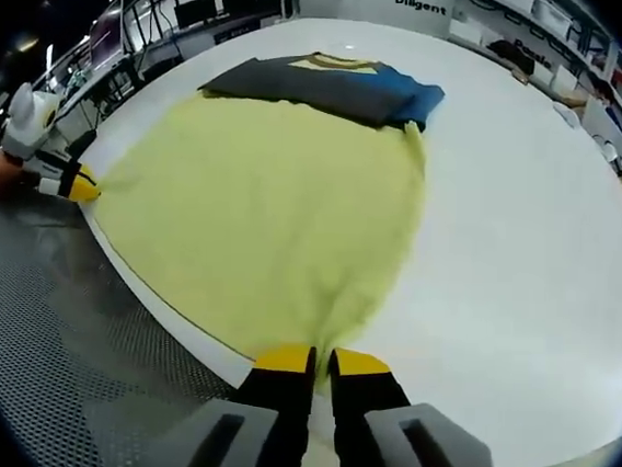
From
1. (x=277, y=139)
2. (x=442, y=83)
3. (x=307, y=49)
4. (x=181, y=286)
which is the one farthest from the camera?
(x=307, y=49)

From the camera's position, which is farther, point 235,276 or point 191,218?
point 191,218

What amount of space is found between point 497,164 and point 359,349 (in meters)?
0.237

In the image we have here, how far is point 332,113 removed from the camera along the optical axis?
0.744 ft

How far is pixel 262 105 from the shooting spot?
0.245 meters

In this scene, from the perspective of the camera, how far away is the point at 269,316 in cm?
12.7

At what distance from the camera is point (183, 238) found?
0.158 metres

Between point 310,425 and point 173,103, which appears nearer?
point 310,425

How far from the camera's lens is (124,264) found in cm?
15.1

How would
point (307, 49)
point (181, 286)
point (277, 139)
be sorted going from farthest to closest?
1. point (307, 49)
2. point (277, 139)
3. point (181, 286)

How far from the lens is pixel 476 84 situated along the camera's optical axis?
31.4 cm

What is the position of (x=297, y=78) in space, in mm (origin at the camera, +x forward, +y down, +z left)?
(278, -223, 20)

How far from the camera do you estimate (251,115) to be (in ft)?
0.769

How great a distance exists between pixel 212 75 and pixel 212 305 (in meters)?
0.442

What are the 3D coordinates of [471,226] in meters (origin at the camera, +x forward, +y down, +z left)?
(0.149, -0.007, -0.124)

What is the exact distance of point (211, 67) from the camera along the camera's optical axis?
0.387 meters

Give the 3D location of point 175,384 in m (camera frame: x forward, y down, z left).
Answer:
(0.105, 0.095, 0.087)

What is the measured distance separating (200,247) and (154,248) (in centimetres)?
4.7

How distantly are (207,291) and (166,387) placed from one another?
0.075m

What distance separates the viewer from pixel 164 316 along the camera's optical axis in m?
0.129

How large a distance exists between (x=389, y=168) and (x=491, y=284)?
4.80 inches

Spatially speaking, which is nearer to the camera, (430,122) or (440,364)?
(440,364)

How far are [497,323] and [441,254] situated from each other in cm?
6.6
